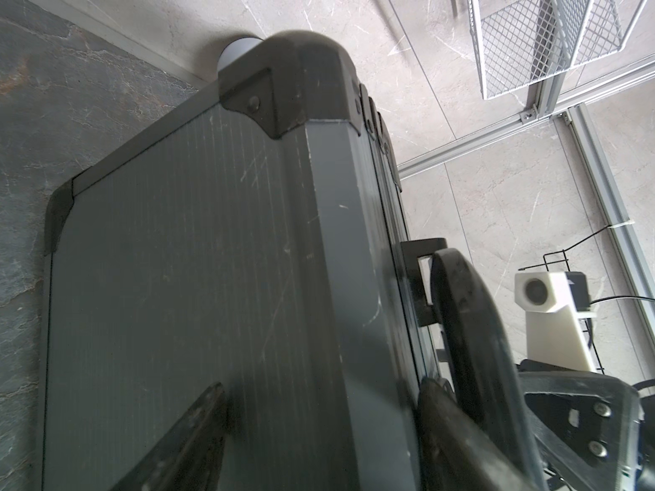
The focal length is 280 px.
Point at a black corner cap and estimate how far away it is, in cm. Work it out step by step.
Pixel: (292, 82)
Edge pixels: (287, 31), (291, 129)
Size in pixels = √((291 − 287)² + (129 − 31)²) = 98 px
Real size ≈ 3.4 cm
Distance = focal length × real size ÷ size in pixels = 280 × 3.4 ÷ 98 = 9.7 cm
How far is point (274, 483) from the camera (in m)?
0.08
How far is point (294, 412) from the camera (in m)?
0.08
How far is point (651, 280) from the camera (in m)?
0.55
